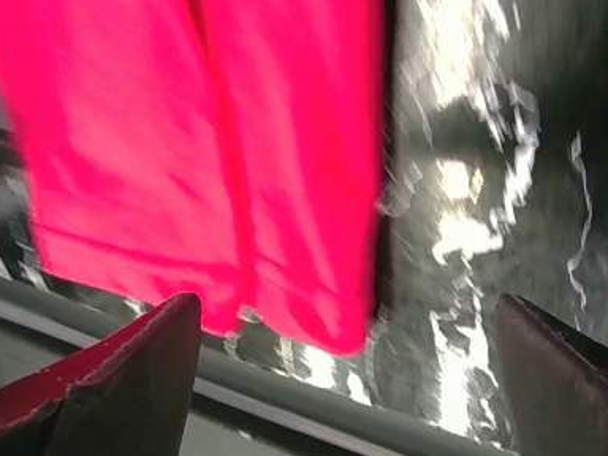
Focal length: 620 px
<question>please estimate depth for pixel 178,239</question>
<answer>235mm.</answer>
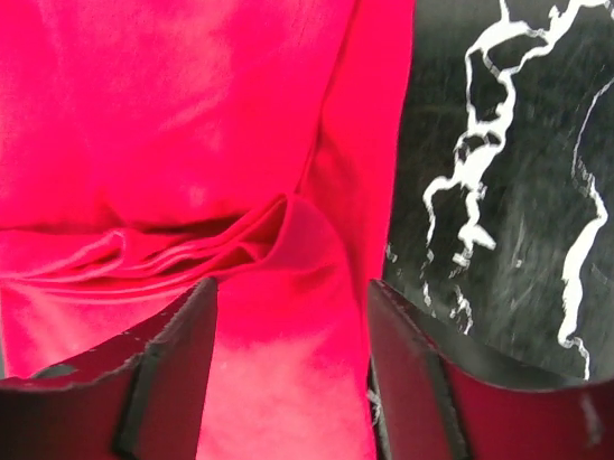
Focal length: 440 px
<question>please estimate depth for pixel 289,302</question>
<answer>171mm.</answer>
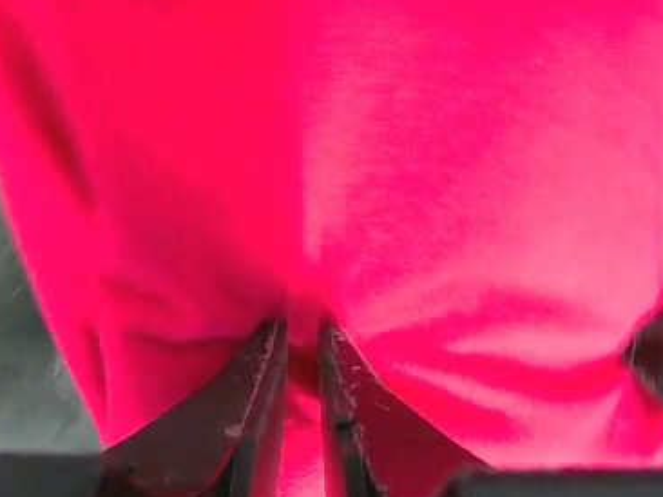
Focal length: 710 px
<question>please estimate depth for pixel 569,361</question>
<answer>171mm.</answer>
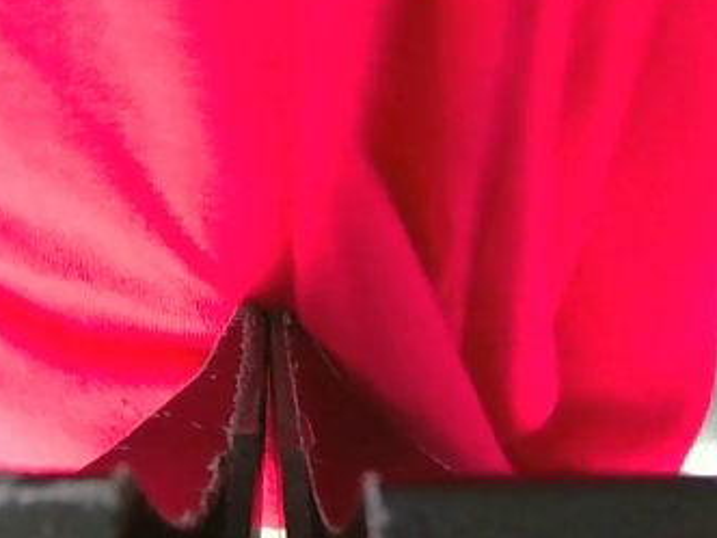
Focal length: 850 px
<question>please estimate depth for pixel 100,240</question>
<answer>141mm.</answer>
